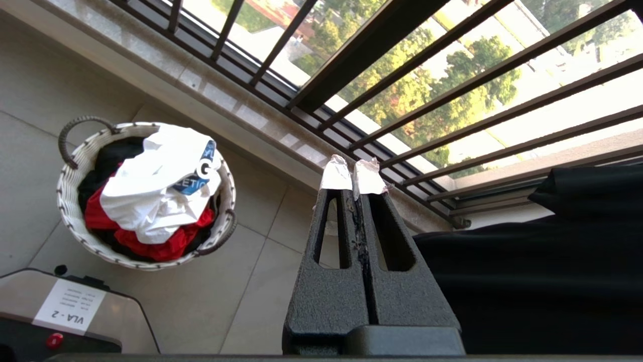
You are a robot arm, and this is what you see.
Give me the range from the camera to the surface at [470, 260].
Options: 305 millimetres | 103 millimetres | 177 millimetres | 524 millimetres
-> 524 millimetres
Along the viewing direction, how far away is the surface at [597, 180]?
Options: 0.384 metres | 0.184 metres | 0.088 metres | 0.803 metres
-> 0.384 metres
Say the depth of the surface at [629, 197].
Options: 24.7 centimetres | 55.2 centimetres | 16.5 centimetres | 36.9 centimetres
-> 36.9 centimetres
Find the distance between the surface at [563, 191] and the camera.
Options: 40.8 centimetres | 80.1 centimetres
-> 40.8 centimetres
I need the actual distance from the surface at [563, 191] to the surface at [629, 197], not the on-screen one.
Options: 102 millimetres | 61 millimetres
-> 61 millimetres
